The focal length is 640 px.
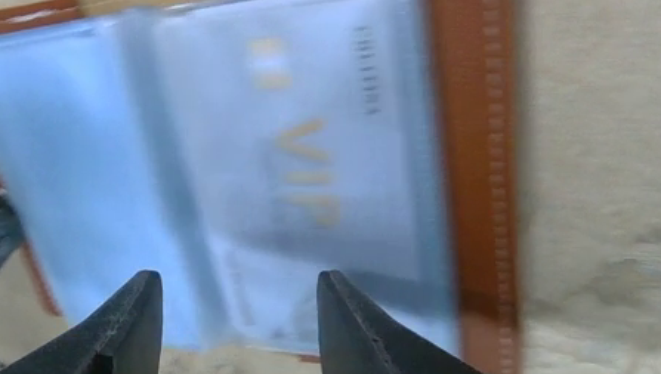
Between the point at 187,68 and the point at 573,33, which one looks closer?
the point at 573,33

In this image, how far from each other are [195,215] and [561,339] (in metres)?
0.09

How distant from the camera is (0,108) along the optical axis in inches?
6.61

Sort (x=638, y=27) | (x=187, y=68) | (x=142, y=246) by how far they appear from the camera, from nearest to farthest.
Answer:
(x=638, y=27) → (x=187, y=68) → (x=142, y=246)

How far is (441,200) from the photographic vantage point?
0.14 m

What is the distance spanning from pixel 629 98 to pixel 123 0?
0.11 meters

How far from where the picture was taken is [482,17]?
0.12 meters

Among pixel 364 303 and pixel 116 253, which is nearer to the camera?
pixel 364 303

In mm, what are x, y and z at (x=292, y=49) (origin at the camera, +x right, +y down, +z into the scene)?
(-8, -28, 133)

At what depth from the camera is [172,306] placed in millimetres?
177

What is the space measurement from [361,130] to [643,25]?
0.05 meters

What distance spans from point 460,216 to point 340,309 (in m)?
0.04

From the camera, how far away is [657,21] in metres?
0.12

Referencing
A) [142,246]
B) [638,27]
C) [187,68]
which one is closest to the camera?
[638,27]

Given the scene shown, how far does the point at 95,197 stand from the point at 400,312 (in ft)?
0.28

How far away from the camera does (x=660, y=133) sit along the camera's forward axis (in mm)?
125

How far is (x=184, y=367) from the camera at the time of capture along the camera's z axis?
21.0 centimetres

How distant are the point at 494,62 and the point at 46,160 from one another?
0.12 metres

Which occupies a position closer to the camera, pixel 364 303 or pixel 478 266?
pixel 364 303

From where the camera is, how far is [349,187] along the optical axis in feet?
0.47

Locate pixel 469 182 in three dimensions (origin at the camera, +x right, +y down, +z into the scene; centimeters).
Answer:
(2.8, -0.1, 13.7)

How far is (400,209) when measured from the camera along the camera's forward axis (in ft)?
0.47

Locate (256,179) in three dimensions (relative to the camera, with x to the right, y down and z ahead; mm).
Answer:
(-18, -2, 150)
